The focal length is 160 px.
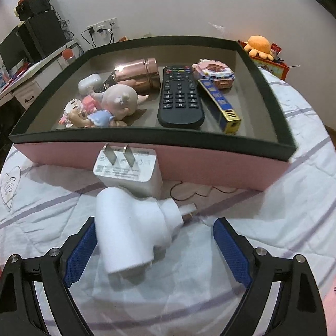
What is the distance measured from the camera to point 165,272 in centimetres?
9.7

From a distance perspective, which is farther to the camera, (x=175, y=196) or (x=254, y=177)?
(x=175, y=196)

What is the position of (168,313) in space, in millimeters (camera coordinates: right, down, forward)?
(3, 104, 79)

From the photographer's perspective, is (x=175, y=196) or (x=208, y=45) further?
(x=208, y=45)

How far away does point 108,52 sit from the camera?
9.09 inches

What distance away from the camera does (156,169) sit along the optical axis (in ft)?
0.337

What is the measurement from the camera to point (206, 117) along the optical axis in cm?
16.5

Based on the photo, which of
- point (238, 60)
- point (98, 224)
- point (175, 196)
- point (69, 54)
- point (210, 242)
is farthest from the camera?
point (69, 54)

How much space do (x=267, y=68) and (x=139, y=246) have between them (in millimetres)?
1053

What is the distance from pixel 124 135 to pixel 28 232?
15.4 cm

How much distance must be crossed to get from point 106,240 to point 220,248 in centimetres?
7.4

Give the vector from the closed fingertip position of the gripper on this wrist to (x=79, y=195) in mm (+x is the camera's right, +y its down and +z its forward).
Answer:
(-76, -18, 7)

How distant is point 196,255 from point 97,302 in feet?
0.291

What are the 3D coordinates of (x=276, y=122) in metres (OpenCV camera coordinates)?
(0.085, -0.037, 0.100)

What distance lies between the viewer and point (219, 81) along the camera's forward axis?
6.89 inches

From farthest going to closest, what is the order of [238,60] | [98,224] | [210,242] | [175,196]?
[238,60]
[175,196]
[210,242]
[98,224]

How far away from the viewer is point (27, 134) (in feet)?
0.356

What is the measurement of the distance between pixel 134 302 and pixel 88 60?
373 mm

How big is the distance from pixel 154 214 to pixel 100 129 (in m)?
0.062

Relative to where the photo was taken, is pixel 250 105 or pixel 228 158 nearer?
pixel 228 158

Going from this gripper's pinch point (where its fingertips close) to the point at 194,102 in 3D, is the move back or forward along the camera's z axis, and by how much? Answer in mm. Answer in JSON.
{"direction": "forward", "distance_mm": 25}

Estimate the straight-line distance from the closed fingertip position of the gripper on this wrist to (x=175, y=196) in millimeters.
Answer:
25

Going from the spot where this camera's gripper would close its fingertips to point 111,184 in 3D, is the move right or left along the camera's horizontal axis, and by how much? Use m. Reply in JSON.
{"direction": "left", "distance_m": 0.027}

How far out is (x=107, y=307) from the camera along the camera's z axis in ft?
0.267

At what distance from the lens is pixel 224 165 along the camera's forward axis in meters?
0.102

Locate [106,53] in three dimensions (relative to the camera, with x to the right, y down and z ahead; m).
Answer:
(-0.112, -0.224, 0.233)

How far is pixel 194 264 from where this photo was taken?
9.8cm
